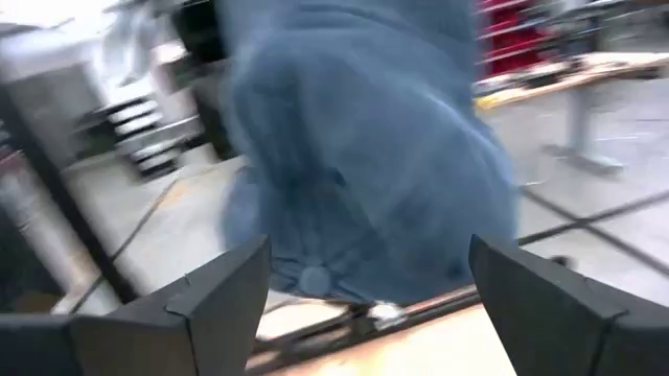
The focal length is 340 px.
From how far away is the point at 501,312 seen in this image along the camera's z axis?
88 mm

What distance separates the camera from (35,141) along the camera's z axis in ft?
1.420

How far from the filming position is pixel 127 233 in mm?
3654

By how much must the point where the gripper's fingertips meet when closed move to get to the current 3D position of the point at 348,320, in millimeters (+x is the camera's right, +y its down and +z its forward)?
(17, 256, 601)

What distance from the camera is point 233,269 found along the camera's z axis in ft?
0.253

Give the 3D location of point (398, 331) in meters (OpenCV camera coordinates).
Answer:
(0.128, 0.286, 0.678)

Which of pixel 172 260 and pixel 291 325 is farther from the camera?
pixel 172 260

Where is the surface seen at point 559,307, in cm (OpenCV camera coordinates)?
(4.6, 2.4, 6.7)

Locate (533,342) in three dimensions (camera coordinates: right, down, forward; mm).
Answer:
(45, 34, 76)

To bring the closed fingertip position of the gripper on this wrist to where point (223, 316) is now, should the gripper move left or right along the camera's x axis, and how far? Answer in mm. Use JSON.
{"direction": "left", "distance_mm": 35}

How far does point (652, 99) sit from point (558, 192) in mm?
2409

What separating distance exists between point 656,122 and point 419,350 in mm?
4126

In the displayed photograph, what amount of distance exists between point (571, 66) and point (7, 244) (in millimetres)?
4408

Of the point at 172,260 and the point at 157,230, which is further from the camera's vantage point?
the point at 157,230

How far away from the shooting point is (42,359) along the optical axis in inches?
1.38

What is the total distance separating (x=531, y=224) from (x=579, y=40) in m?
2.063

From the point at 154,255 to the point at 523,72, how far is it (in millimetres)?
3614

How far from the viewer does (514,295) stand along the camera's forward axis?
0.268ft

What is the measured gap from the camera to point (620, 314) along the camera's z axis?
0.058 m

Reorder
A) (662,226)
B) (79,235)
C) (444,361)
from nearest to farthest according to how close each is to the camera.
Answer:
(79,235)
(444,361)
(662,226)

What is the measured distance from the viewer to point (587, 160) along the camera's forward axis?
292.2 centimetres

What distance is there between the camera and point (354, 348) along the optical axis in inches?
26.26

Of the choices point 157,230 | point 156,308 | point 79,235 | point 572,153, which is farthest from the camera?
point 157,230

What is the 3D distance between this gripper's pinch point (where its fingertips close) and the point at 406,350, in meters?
0.612

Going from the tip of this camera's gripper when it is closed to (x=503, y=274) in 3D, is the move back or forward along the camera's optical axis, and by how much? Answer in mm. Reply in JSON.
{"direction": "back", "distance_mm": 23}

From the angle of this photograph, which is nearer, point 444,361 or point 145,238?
point 444,361

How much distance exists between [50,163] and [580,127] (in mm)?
3613
